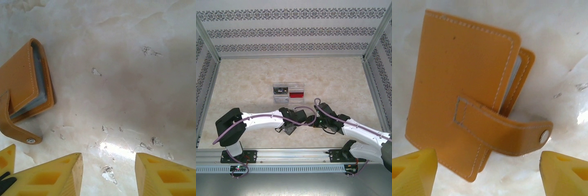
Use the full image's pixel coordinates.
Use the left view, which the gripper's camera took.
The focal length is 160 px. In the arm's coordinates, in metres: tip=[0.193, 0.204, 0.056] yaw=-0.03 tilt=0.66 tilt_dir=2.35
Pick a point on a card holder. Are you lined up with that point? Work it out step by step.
Card holder: at (16, 87)
Where the gripper would land if it went straight down: (136, 140)
Error right in the picture ~ -0.122 m
Error up in the picture ~ 0.048 m
Picture right, in the arm's axes = (cos(yaw), sin(yaw)) = (cos(-0.03), sin(-0.03)) = (1.000, -0.030)
Picture up, in the arm's axes = (-sin(yaw), cos(yaw)) = (0.030, 1.000)
Move = error right * picture right + error up * picture up = -0.122 * (1.000, -0.030) + 0.048 * (0.030, 1.000) = (-0.121, 0.052) m
Target = tip + move = (0.193, 0.204) + (-0.121, 0.052) = (0.072, 0.256) m
Distance to move = sqrt((-0.121)**2 + 0.052**2) = 0.132 m
Lined up (within 0.02 m)? 0.132 >= 0.02, so no
